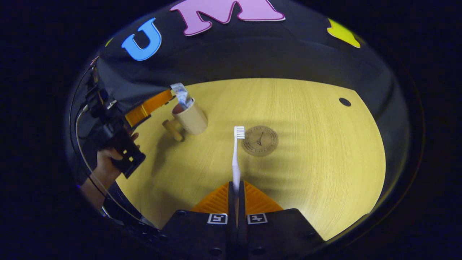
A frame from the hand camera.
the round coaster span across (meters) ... 0.09
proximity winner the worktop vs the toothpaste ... worktop
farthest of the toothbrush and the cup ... cup
